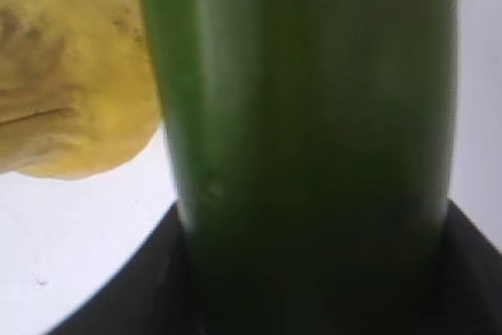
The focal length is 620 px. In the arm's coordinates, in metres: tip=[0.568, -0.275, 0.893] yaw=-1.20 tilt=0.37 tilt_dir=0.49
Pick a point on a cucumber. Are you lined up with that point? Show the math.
Cucumber: at (292, 77)
Going straight down, the gripper lands at: (312, 235)
Error right in the image ~ -0.002 m
Error up in the image ~ 0.031 m
Image right, in the arm's axes = (cos(yaw), sin(yaw)) = (cos(-1.20), sin(-1.20)) = (0.362, -0.932)
Image up, in the arm's axes = (-sin(yaw), cos(yaw)) = (0.932, 0.362)
Move = error right * image right + error up * image up = -0.002 * (0.362, -0.932) + 0.031 * (0.932, 0.362) = (0.028, 0.013) m
New position = tip + move = (0.568, -0.275) + (0.028, 0.013) = (0.596, -0.262) m
Distance to move = sqrt(0.028**2 + 0.013**2) = 0.031 m
Lined up (within 0.02 m)? 0.031 >= 0.02, so no
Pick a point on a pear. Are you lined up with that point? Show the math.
Pear: at (37, 65)
Going straight down, the gripper lands at: (312, 235)
Error right in the image ~ -0.069 m
Error up in the image ~ 0.033 m
Image right, in the arm's axes = (cos(yaw), sin(yaw)) = (cos(-1.20), sin(-1.20)) = (0.362, -0.932)
Image up, in the arm's axes = (-sin(yaw), cos(yaw)) = (0.932, 0.362)
Move = error right * image right + error up * image up = -0.069 * (0.362, -0.932) + 0.033 * (0.932, 0.362) = (0.006, 0.076) m
New position = tip + move = (0.568, -0.275) + (0.006, 0.076) = (0.574, -0.199) m
Distance to move = sqrt(0.006**2 + 0.076**2) = 0.076 m
Lined up (within 0.02 m)? 0.076 >= 0.02, so no
